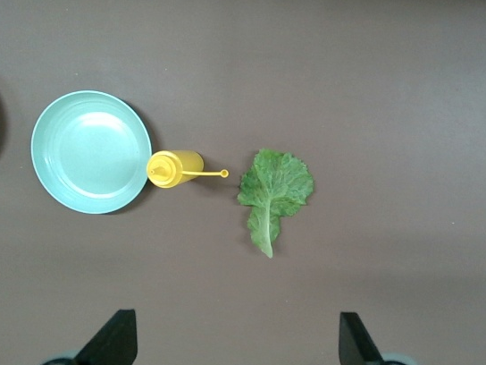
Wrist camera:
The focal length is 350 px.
(1) Gripper frame: the leaf at [276, 185]'s up/down offset from the tool axis, in centimeters? Count down as positive.
Solution: -2.6
(2) Relative to my fingertips, how far to the side is the leaf at [276, 185], in centimeters? Positive means right.
Solution: 3.5
(3) How much more must the gripper move forward for its fingers to be level with the leaf at [276, 185], in centimeters?
Solution: 41.0
